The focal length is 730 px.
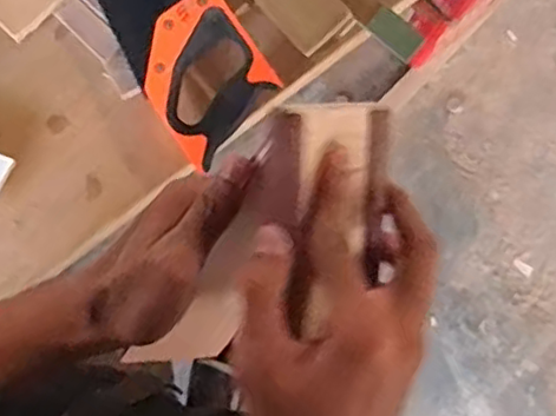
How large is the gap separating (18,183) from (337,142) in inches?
17.47

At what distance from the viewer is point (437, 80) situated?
1.54 metres

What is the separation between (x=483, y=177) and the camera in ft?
5.00

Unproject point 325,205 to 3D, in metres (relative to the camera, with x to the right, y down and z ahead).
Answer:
(0.022, -0.002, 0.336)

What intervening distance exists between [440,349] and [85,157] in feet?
3.27

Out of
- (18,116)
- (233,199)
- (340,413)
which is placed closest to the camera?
(340,413)

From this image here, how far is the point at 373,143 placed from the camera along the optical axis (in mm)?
362

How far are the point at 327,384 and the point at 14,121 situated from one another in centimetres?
49.2

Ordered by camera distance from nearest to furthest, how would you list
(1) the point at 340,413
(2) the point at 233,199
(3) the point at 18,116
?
(1) the point at 340,413 → (2) the point at 233,199 → (3) the point at 18,116

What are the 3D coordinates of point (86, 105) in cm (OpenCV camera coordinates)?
(-18.5, -10.0, 70.1)

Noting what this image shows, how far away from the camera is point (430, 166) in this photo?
1515 mm

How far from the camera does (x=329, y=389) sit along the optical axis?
31.9 cm

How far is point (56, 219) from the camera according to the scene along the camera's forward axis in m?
0.69

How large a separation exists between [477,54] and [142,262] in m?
1.34

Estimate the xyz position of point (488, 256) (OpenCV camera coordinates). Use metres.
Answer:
(0.431, 0.096, 1.508)

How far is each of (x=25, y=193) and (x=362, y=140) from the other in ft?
1.44

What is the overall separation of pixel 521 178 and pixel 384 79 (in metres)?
0.35

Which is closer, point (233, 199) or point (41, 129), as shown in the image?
point (233, 199)

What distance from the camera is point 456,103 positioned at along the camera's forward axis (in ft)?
5.06

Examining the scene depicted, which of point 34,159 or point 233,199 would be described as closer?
point 233,199

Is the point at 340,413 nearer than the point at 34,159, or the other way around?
the point at 340,413

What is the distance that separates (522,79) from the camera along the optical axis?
1.55 meters

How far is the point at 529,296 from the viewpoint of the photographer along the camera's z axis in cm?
149.5
